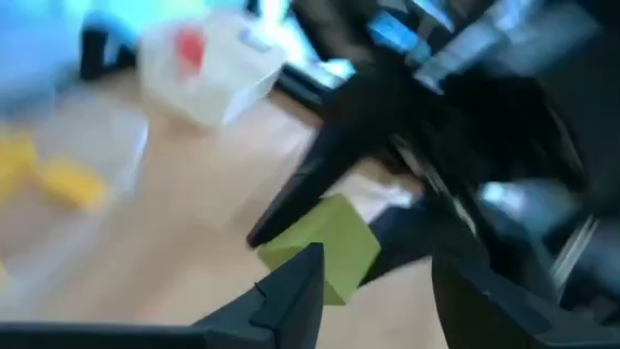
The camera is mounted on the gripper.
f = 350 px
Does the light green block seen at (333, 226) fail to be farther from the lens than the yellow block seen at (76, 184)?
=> yes
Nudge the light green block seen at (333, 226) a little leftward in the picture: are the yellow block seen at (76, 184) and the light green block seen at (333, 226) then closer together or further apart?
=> closer together
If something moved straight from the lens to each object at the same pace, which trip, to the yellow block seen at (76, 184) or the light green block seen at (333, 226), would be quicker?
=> the light green block
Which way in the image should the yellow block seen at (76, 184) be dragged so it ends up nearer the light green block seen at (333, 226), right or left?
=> right
